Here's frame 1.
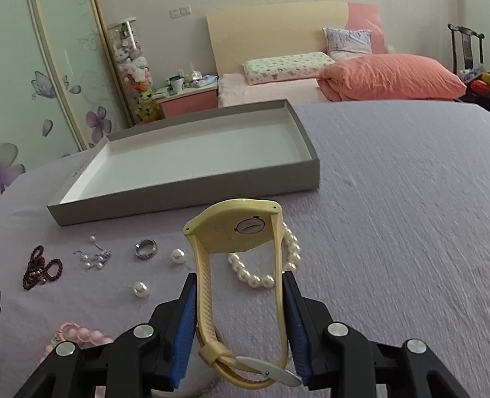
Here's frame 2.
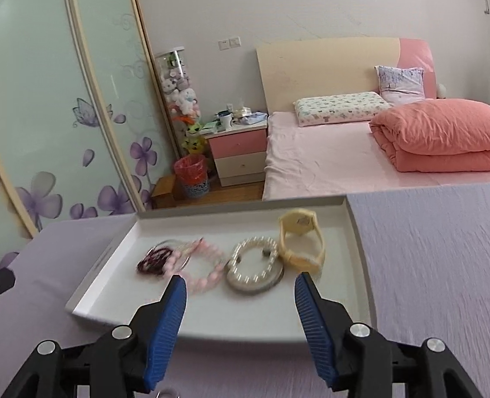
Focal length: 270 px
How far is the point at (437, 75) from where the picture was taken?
About 1719mm
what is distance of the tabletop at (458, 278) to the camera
About 211mm
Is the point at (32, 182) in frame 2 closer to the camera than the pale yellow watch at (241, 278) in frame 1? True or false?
False
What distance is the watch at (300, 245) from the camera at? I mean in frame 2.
About 317mm
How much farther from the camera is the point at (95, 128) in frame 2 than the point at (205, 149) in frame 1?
1009mm
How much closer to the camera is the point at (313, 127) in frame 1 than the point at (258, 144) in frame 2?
1553mm
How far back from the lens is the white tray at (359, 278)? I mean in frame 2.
About 247mm
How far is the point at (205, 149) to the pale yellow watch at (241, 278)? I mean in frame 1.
About 223mm
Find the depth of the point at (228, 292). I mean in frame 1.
About 187mm
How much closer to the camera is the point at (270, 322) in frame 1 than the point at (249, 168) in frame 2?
1886mm
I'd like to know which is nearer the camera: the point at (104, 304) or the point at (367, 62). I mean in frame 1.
The point at (104, 304)
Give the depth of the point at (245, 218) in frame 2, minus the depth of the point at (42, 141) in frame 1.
-759mm
